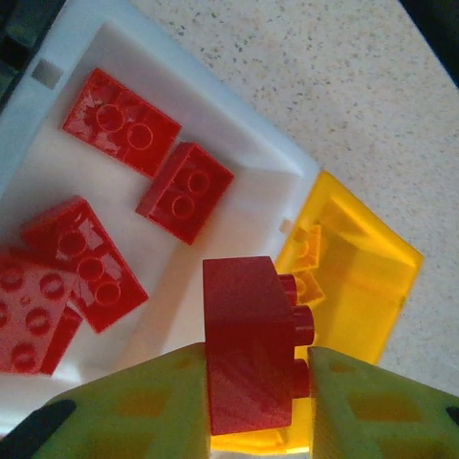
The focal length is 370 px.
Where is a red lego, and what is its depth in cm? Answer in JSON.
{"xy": [111, 117], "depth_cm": 17.8}
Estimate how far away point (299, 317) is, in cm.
8.9
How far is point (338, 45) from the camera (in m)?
0.274
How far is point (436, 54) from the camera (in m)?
0.351
